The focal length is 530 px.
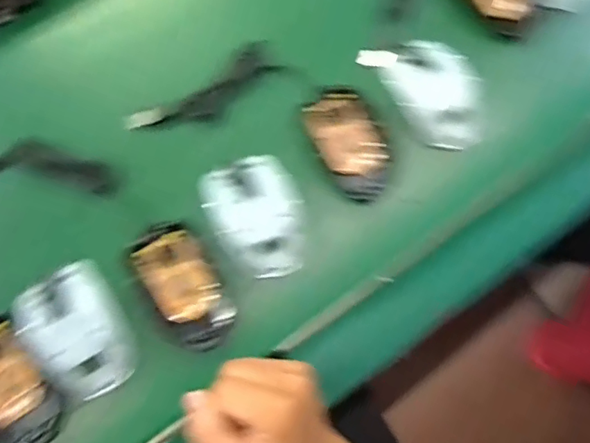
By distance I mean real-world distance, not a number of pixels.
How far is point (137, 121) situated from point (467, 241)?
0.975ft

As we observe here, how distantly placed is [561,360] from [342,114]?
1019 millimetres

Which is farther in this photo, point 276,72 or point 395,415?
point 395,415

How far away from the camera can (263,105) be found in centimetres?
45.9

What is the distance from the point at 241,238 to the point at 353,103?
6.10 inches

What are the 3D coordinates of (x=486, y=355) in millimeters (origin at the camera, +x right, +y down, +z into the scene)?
(459, 320, 1268)

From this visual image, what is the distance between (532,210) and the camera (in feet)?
1.470

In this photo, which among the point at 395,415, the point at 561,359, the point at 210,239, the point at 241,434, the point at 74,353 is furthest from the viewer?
the point at 395,415

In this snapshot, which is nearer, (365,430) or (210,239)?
(210,239)

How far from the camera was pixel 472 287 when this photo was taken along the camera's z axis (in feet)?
1.426

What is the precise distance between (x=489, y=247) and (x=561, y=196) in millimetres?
77

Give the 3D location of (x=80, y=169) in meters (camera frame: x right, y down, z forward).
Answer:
(-0.175, -0.042, 0.436)

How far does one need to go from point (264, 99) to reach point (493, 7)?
0.771 feet

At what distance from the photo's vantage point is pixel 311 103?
0.459 m

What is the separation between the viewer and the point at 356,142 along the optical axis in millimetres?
447

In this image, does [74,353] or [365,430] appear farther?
[365,430]

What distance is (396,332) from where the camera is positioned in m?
0.422

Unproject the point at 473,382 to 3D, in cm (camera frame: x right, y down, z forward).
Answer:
(43.3, 39.2, 128.6)

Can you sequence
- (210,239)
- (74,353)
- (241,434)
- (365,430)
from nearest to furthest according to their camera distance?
(241,434) → (74,353) → (210,239) → (365,430)

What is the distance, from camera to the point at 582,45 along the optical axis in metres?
0.499

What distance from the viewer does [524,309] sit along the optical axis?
1.234 m

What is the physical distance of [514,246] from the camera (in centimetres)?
44.3

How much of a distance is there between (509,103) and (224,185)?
27.5 centimetres
